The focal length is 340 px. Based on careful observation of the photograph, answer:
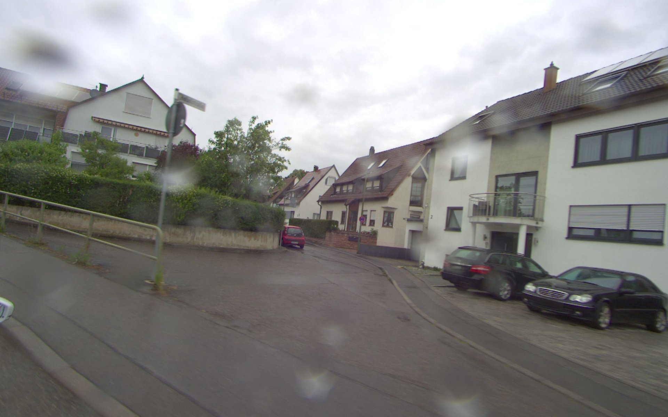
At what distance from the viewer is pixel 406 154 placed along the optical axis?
32.9 m

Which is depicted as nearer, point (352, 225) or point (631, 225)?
point (631, 225)

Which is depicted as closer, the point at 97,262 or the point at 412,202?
the point at 97,262

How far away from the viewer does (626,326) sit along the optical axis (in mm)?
9213

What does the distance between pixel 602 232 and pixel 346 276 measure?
31.2 ft

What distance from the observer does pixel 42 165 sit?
1304cm

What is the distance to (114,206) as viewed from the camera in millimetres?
12631

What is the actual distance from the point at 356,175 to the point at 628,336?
32158mm

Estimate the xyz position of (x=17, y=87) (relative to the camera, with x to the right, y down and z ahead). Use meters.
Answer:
(-26.58, -10.50, 28.71)

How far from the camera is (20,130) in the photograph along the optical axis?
2840 cm

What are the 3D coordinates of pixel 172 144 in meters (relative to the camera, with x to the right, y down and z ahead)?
(-2.83, -1.23, 5.96)

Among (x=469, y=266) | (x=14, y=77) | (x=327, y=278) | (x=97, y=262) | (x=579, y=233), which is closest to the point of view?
(x=97, y=262)

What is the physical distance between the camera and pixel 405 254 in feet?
85.6

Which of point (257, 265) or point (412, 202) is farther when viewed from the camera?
point (412, 202)

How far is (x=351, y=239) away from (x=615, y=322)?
22.0 m

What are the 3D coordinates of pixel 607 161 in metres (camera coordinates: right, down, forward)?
(10.02, -2.00, 12.63)

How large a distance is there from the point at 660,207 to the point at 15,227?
20735 mm

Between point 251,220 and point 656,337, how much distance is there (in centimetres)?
1421

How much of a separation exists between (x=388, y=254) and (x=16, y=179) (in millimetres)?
20488

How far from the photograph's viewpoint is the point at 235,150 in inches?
772

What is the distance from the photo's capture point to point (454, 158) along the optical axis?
1933cm

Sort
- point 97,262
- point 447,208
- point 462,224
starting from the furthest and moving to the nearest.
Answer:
point 447,208, point 462,224, point 97,262

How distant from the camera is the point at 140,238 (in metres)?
12.8
